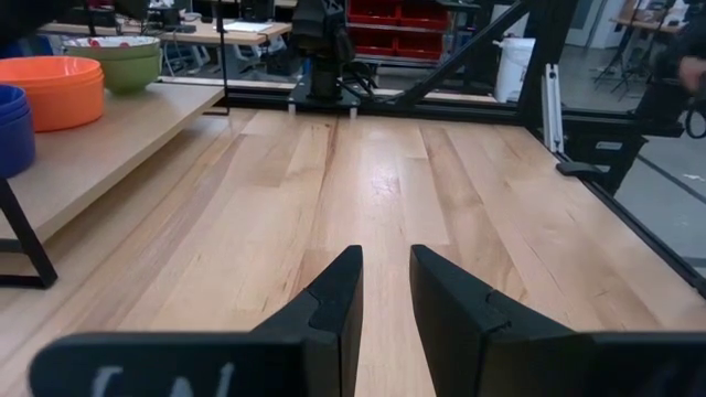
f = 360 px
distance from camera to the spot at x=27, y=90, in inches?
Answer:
14.2 in
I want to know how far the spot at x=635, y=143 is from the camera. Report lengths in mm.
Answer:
640 mm
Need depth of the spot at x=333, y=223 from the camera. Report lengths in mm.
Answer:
359 mm
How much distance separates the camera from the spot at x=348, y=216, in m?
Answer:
0.370 m
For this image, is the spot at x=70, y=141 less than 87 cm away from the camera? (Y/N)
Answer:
Y
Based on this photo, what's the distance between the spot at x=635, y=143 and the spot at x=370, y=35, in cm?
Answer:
369.2 cm
